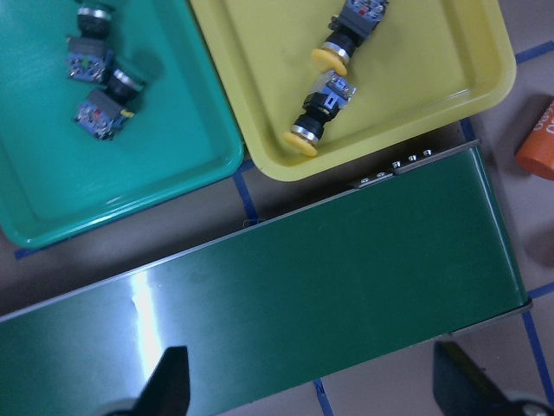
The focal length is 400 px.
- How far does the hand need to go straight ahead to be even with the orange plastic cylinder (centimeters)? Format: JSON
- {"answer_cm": 23.0}
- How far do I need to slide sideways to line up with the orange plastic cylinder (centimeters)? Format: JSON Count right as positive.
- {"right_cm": 22.9}
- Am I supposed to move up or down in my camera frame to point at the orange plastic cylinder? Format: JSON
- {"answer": "up"}
